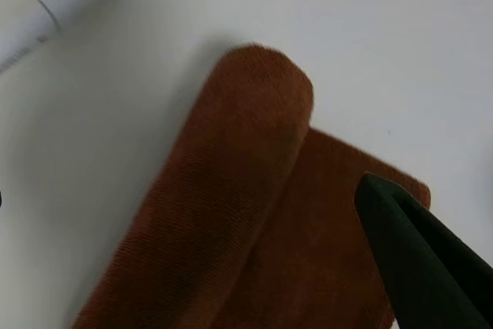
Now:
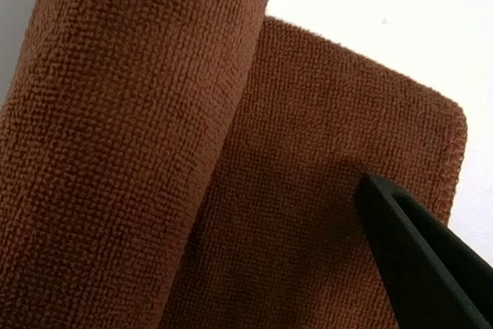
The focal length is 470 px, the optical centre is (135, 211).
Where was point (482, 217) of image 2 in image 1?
hidden
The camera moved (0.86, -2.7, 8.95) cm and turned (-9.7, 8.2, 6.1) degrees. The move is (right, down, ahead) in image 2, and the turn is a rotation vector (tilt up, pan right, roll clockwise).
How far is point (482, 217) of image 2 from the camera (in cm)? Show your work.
In image 1: hidden, so can't triangulate
Depth by eye ≈ 16.3 cm
